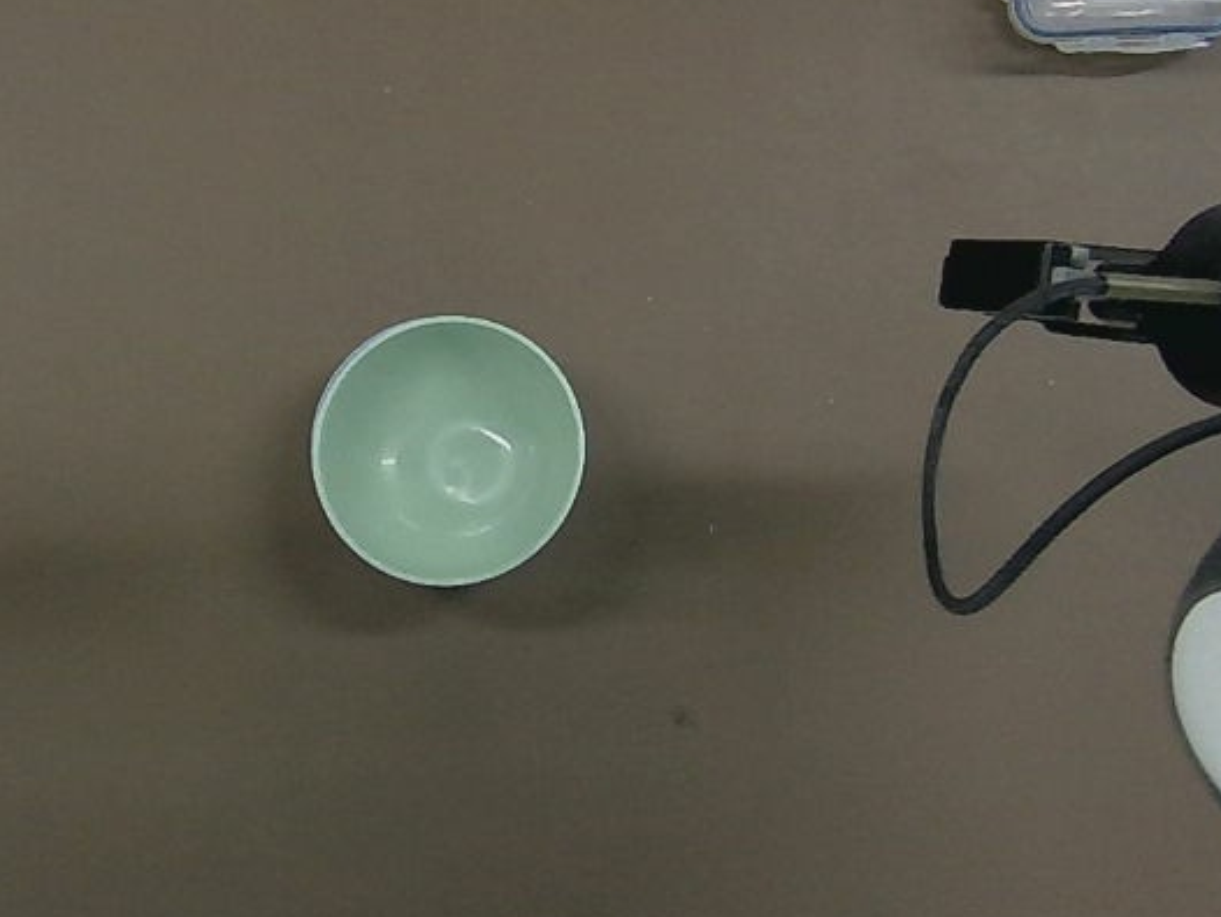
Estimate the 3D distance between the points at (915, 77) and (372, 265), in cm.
31.7
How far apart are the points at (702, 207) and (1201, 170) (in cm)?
27.5
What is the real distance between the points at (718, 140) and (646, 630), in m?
0.27
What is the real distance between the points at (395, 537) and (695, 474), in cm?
16.7
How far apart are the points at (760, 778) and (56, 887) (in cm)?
37.0
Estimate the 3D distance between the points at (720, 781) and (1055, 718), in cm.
18.1
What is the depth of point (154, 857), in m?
0.83
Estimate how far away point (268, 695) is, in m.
0.84
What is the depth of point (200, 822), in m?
0.83
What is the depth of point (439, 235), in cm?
86.4
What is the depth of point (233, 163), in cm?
87.3
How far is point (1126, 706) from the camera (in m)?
0.84
